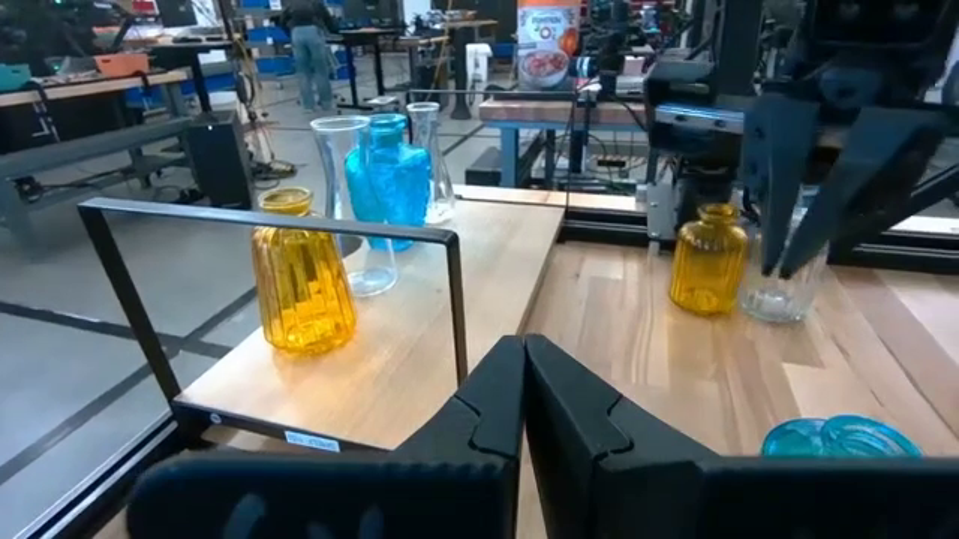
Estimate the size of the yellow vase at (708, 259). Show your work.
Actual size ≈ 10.4 cm
Edge pixels: (698, 313), (720, 203)
Size in pixels = sqrt((720 - 698)^2 + (313 - 203)^2) = 112 px
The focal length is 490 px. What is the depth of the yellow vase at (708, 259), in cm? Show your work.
Distance = focal length * actual size / size in pixels = 490 * 10.4 / 112 = 45.5 cm
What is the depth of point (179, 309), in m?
2.155
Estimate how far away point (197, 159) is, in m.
3.215
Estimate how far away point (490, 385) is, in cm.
7.7
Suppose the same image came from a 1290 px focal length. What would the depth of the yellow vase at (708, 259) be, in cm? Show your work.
Distance = focal length * actual size / size in pixels = 1290 * 10.4 / 112 = 119.8 cm
